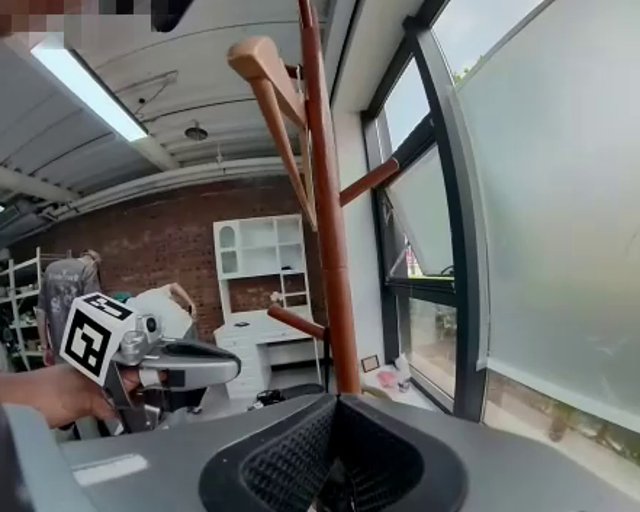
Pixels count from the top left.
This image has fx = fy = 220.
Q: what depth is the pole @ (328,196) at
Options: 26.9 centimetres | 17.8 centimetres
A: 26.9 centimetres
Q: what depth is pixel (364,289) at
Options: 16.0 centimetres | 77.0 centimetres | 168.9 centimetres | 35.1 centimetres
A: 168.9 centimetres
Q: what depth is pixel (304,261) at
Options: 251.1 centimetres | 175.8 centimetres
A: 251.1 centimetres
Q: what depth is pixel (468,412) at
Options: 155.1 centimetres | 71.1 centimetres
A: 71.1 centimetres
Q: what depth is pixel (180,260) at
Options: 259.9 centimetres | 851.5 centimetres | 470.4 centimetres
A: 259.9 centimetres
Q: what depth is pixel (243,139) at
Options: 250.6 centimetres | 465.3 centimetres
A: 250.6 centimetres
